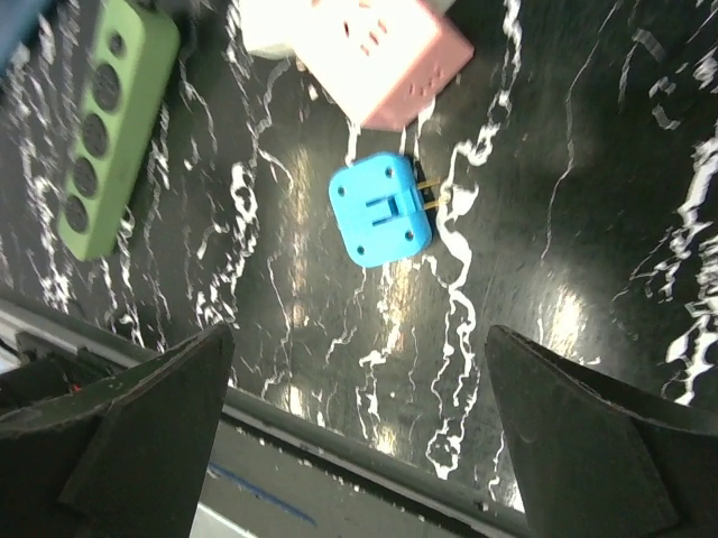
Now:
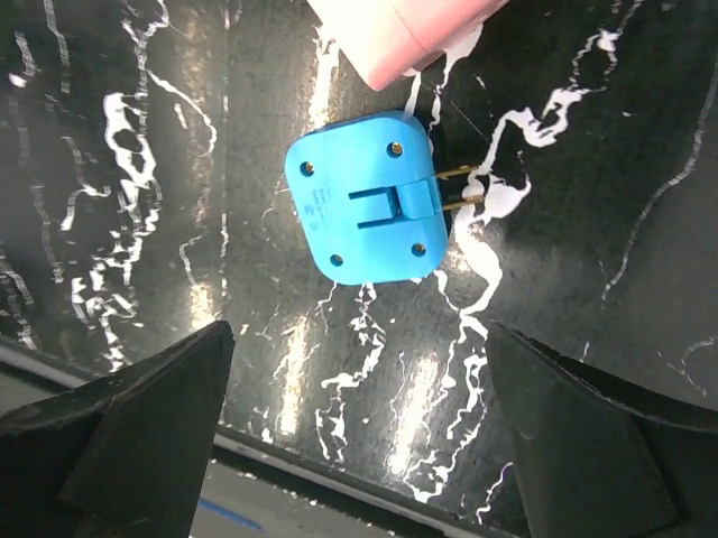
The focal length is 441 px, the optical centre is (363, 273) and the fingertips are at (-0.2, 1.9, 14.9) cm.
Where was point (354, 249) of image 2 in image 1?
[371, 240]
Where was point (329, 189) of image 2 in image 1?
[354, 202]
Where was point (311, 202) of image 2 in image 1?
[344, 212]
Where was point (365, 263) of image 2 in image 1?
[378, 249]
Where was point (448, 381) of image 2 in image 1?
[448, 349]
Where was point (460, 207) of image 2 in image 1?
[436, 209]
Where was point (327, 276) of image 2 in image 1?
[356, 263]
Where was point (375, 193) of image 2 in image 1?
[380, 201]
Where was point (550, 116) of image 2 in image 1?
[481, 146]
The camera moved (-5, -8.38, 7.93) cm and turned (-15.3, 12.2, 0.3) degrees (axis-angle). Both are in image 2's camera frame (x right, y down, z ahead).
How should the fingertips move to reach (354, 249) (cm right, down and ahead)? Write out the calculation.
In image 1: (371, 240)
Lens distortion: small
Corrected for the turn = (371, 240) rotated by (15.3, -12.2, -0.3) degrees = (273, 114)
Shift in y = 114 - 249 = -135 px
Pixels from centre = 114 - 273 = -159 px
Depth = (focal length * move down - pixels from centre * move ahead) / shift = (441 * (-8.38) - (-159) * 7.93) / (-135) = (-3695.58 - (-1260.87)) / (-135) = -2434.71 / (-135) = 18.0 cm
Right of the camera = (x - centre x) * depth / focal length = (354 - 363) * 18.0 / 441 = -0.4 cm
Down from the camera = (y - centre y) * depth / focal length = (249 - 273) * 18.0 / 441 = -1.0 cm
Offset = (right, down, depth) - fingertips = (-0.4, -1.0, 18.0) - (-0.2, 1.9, 14.9) = (-0.2, -2.9, 3.1) cm
If I closed now, would that point be between the fingertips? no
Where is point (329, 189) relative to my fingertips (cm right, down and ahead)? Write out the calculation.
In image 1: (354, 202)
Lens distortion: small
Corrected for the turn = (354, 202) rotated by (15.3, -12.2, -0.3) degrees = (252, 68)
Shift in y = 68 - 189 = -121 px
Pixels from centre = 68 - 273 = -205 px
Depth = (focal length * move down - pixels from centre * move ahead) / shift = (441 * (-8.38) - (-205) * 7.93) / (-121) = (-3695.58 - (-1625.65)) / (-121) = -2069.93 / (-121) = 17.1 cm
Right of the camera = (x - centre x) * depth / focal length = (329 - 363) * 17.1 / 441 = -1.3 cm
Down from the camera = (y - centre y) * depth / focal length = (189 - 273) * 17.1 / 441 = -3.3 cm
Offset = (right, down, depth) - fingertips = (-1.3, -3.3, 17.1) - (-0.2, 1.9, 14.9) = (-1.1, -5.2, 2.2) cm
If I closed now, would that point be between the fingertips? no
